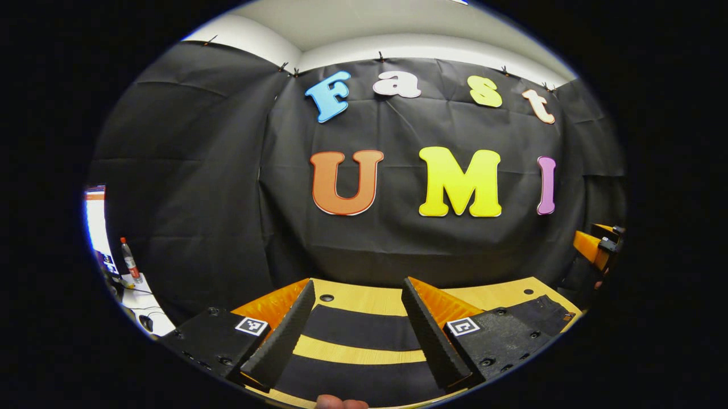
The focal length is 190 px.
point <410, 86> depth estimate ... 649 mm
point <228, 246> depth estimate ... 608 mm
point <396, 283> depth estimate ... 661 mm
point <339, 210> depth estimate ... 701 mm
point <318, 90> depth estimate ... 755 mm
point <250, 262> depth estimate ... 680 mm
